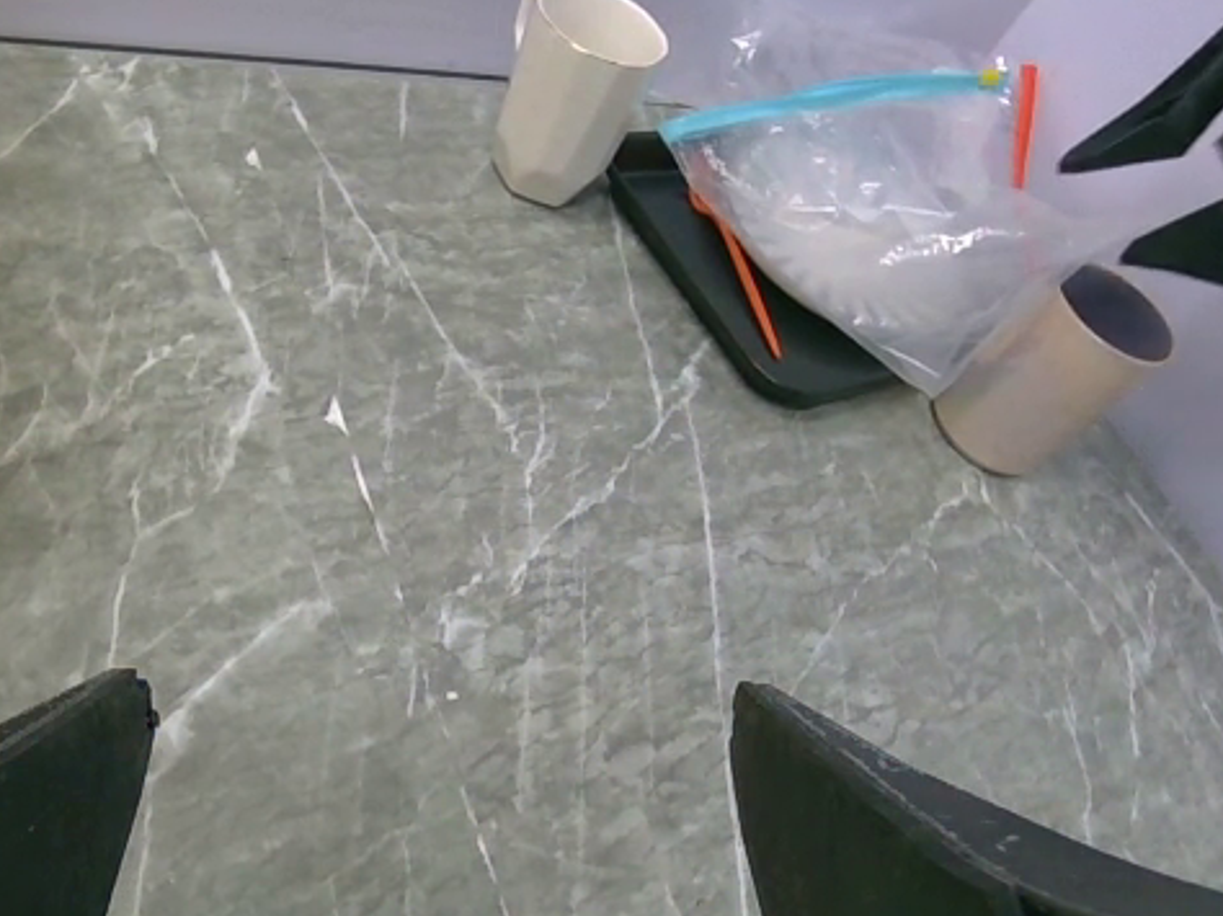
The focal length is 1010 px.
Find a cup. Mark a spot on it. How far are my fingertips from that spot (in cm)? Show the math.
Where the fingertips would meet: pixel (438, 702), depth: about 14.9 cm
Cup: pixel (589, 47), depth: about 61.7 cm
Ahead = object depth - fingertip depth = 61.7 - 14.9 = 46.8 cm
Right of the fingertips: about 7.4 cm
Down from the fingertips: about -34.6 cm
Total distance = sqrt(ahead^2 + right^2 + down^2) = sqrt(46.8^2 + 7.4^2 + (-34.6)^2) = 58.7 cm
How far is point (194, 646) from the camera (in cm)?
43.2
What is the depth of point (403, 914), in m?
0.402
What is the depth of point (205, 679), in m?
0.426
